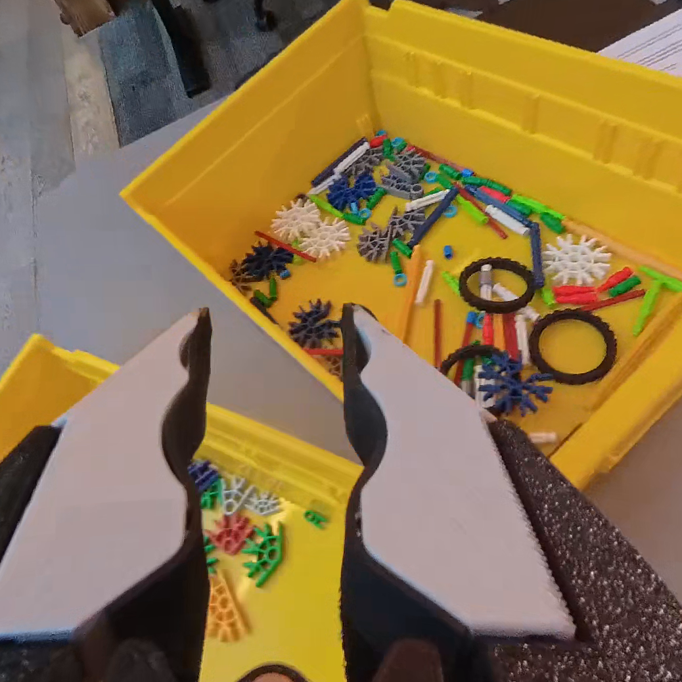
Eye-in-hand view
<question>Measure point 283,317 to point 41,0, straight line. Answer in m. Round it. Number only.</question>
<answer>2.98</answer>
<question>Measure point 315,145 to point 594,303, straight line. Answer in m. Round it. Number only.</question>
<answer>0.22</answer>
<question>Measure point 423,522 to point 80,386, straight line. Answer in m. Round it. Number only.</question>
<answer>0.29</answer>
